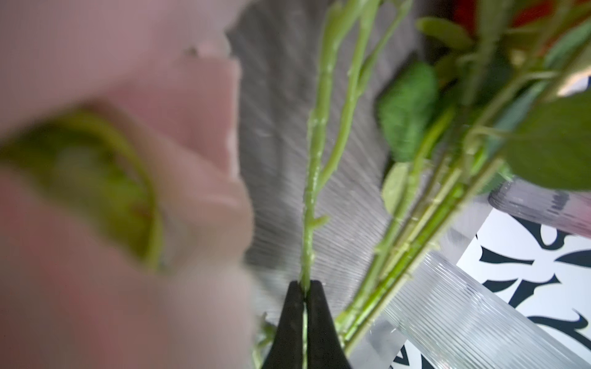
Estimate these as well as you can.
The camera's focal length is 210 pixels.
The z-distance from the camera to the point at 495,329 is 16.1 centimeters.
A string stretched from the point at 331,200 to the point at 428,192 would measure 4.8 centimeters.
Comparing how far the point at 507,62 and the point at 456,341 are from the camera, the farther is the point at 456,341.
The Euclidean distance from the point at 478,82 to the point at 502,94 measures 1.0 centimeters.
The z-distance from the camera to the point at 478,82 is 8.2 centimeters.
